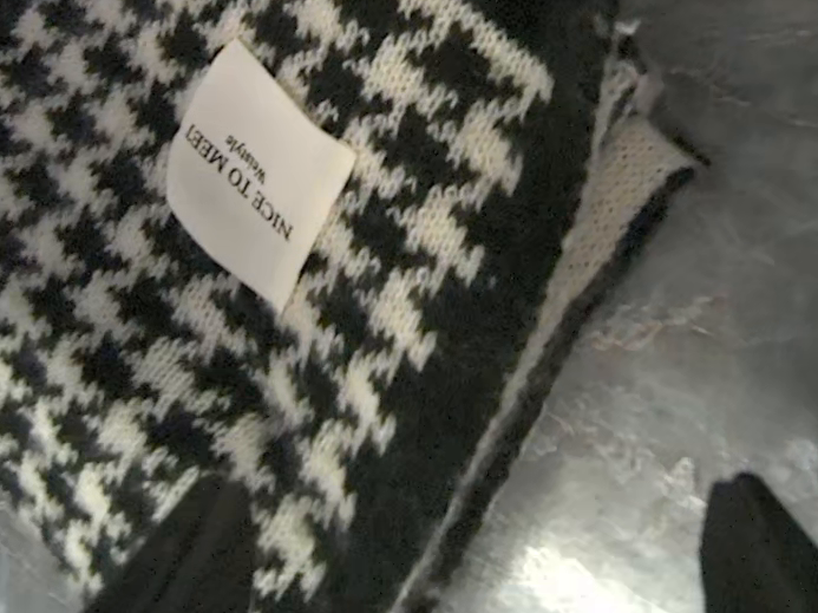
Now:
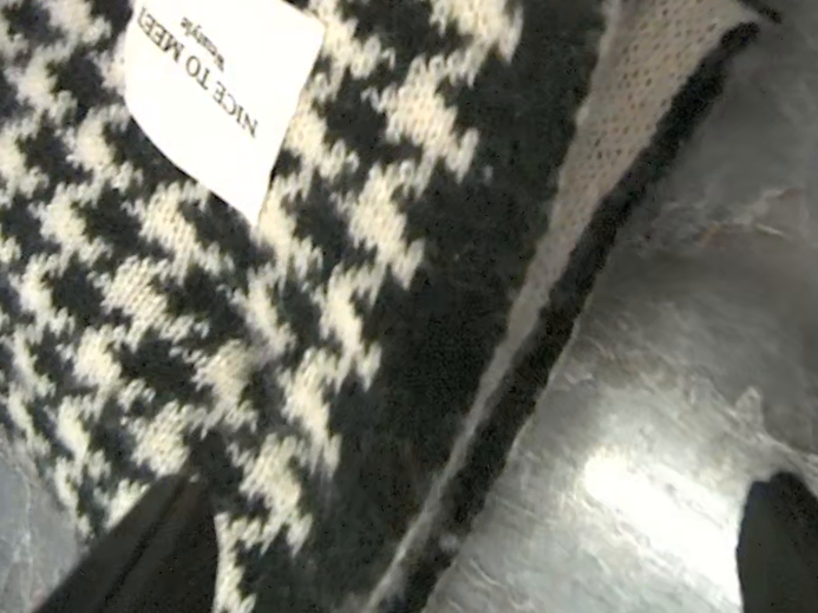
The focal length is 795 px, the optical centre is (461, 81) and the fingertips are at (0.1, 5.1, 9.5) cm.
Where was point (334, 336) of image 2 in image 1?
[351, 409]
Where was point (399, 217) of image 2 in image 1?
[415, 313]
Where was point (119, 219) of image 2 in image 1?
[154, 303]
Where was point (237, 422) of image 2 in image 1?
[256, 484]
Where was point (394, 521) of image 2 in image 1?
[400, 564]
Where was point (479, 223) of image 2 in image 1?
[484, 321]
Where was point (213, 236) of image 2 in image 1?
[241, 322]
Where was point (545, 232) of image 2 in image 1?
[535, 329]
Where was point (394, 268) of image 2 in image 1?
[410, 354]
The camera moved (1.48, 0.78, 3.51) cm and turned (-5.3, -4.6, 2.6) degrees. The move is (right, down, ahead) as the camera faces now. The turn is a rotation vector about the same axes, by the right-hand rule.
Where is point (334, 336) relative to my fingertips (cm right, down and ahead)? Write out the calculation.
Same point in image 1: (351, 409)
Lens distortion: small
Corrected for the turn = (351, 409) rotated by (5.3, 4.6, -2.6) degrees = (431, 327)
Parallax in x = 431 − 334 = 97 px
Pixels from centre = 431 − 461 = -30 px
Depth = (focal length × move right − pixels from centre × move ahead) / parallax = (795 × 1.48 − (-30) × 3.51) / 97 = (1176.6 − (-105.3)) / 97 = 1281.9 / 97 = 13.2 cm
Right of the camera ≈ -2.1 cm
Down from the camera ≈ 3.9 cm
Offset = (right, down, depth) − fingertips = (-2.1, 3.9, 13.2) − (0.1, 5.1, 9.5) = (-2.2, -1.2, 3.7) cm
Would closing now pinch that exact spot? no
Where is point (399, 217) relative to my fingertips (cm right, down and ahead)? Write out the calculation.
Same point in image 1: (415, 313)
Lens distortion: small
Corrected for the turn = (415, 313) rotated by (5.3, 4.6, -2.6) degrees = (488, 235)
Parallax in x = 488 − 399 = 89 px
Pixels from centre = 488 − 461 = 27 px
Depth = (focal length × move right − pixels from centre × move ahead) / parallax = (795 × 1.48 − 27 × 3.51) / 89 = (1176.6 − 94.77) / 89 = 1081.83 / 89 = 12.2 cm
Right of the camera ≈ -1.0 cm
Down from the camera ≈ 1.9 cm
Offset = (right, down, depth) − fingertips = (-1.0, 1.9, 12.2) − (0.1, 5.1, 9.5) = (-1.1, -3.2, 2.7) cm
Would closing now pinch that exact spot? no
